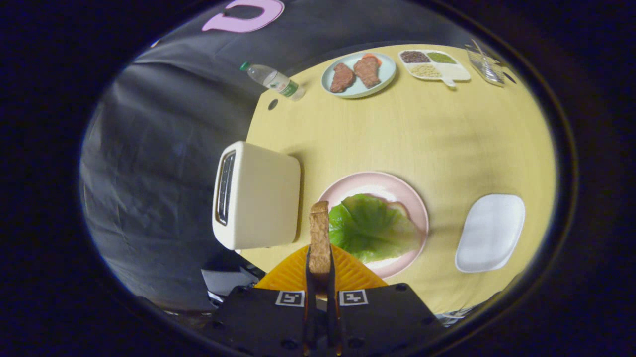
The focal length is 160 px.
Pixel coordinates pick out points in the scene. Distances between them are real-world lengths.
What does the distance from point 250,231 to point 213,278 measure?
81.7 cm

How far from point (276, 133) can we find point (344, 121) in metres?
0.24

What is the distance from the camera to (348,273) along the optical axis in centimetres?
9.4

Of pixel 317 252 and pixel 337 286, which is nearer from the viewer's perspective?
pixel 337 286

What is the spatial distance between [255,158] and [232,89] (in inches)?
27.54

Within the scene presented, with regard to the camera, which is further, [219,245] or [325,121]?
[219,245]

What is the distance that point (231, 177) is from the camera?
0.839 ft

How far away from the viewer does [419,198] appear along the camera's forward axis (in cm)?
21.2

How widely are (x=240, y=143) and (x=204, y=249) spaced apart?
0.81 m

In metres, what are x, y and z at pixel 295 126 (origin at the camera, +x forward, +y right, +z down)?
(0.434, -0.076, -0.191)

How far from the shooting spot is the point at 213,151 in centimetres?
65.3

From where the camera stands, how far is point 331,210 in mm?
308

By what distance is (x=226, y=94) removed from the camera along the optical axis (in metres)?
0.60

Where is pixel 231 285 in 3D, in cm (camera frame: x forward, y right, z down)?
(70.8, -56.5, 71.8)

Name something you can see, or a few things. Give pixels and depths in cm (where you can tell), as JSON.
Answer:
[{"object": "white tray", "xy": [491, 232]}, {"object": "pale blue plate", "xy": [358, 89]}, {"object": "plastic water bottle", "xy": [272, 80]}, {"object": "clear container", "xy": [486, 64]}, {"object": "cream toaster", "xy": [258, 195], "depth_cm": 27.9}, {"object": "leafy greens", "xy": [370, 228], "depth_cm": 24.8}]

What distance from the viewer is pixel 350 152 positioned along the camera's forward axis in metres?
0.32

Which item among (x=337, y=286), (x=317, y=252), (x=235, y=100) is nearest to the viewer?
(x=337, y=286)

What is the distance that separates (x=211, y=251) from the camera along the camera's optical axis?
0.69 m
